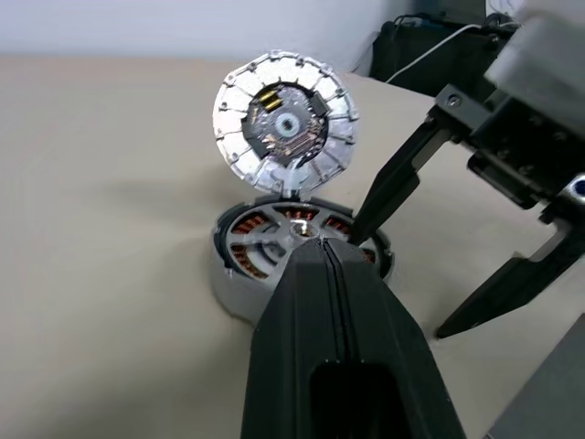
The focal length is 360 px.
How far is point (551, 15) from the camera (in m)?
0.082
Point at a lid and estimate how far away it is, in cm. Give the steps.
Position in the image: (285, 114)
Edges: (251, 61), (318, 186)
Size in the image = √((318 - 251)² + (186 - 61)²) = 142 px
Physical size ≈ 8.2 cm
Distance from the camera = focal length × physical size / size in the image = 360 × 8.2 / 142 = 20.8 cm
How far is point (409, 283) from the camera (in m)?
0.202
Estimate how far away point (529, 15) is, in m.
0.086
